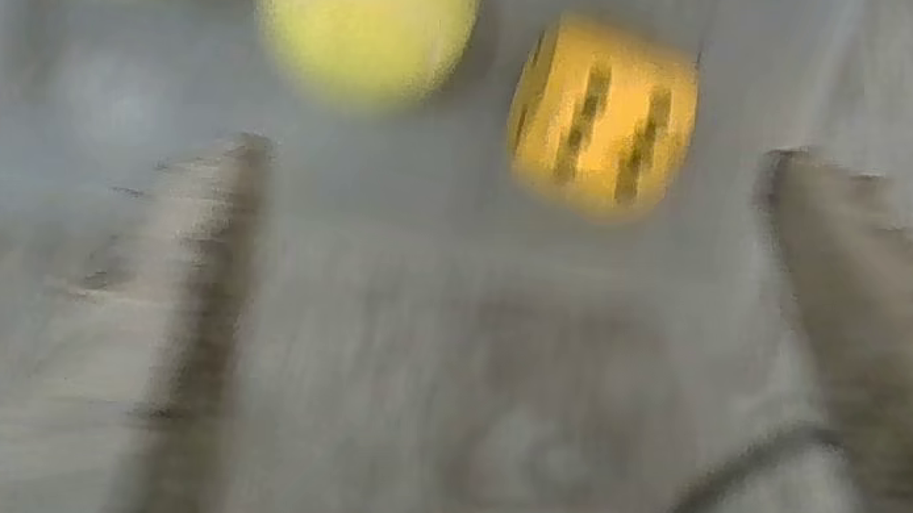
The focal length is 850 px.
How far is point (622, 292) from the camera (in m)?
0.348
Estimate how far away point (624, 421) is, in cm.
37.2
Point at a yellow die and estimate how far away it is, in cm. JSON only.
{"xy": [604, 99], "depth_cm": 26.5}
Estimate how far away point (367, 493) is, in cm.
38.3
